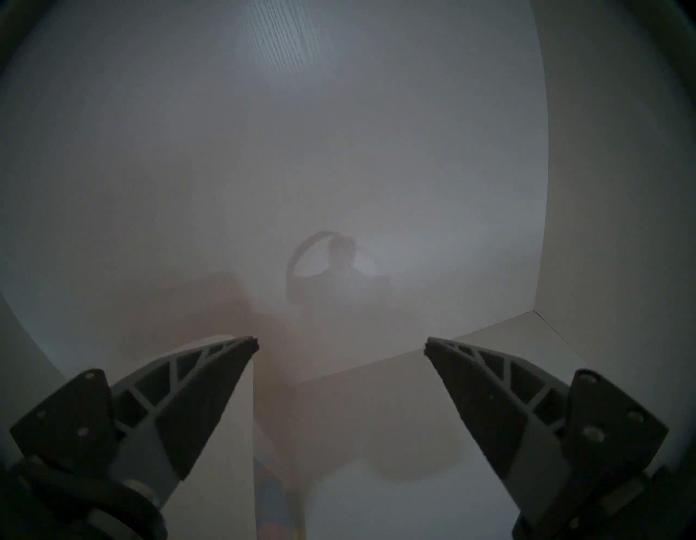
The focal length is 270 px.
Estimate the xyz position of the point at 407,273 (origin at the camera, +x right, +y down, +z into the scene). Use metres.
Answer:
(0.097, 0.010, 0.400)

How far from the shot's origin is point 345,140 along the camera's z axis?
29.9 centimetres

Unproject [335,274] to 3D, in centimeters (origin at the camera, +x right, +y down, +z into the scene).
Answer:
(-1.2, 1.2, 38.6)

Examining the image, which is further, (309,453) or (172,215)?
(309,453)

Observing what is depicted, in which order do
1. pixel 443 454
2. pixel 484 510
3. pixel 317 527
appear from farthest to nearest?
1. pixel 443 454
2. pixel 317 527
3. pixel 484 510

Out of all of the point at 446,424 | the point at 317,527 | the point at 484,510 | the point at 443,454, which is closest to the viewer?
the point at 484,510

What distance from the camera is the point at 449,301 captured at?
17.32 inches

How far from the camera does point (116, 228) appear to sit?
309 mm

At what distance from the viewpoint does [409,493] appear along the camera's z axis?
287 mm

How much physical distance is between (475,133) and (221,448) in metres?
0.424

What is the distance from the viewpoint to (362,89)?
27.4 cm

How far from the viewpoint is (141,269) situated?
34.3 centimetres

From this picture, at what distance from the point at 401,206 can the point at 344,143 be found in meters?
0.108

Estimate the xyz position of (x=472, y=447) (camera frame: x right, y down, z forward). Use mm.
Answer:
(173, 242, 317)

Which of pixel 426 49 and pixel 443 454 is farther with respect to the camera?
pixel 443 454

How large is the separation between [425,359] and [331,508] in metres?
0.276

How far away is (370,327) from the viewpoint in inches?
17.50

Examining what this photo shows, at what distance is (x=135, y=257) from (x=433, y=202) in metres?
0.415

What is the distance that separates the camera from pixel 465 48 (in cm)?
25.9

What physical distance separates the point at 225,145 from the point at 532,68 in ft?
1.282

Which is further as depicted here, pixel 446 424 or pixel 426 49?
pixel 446 424

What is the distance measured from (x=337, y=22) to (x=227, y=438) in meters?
0.404

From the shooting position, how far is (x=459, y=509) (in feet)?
0.832
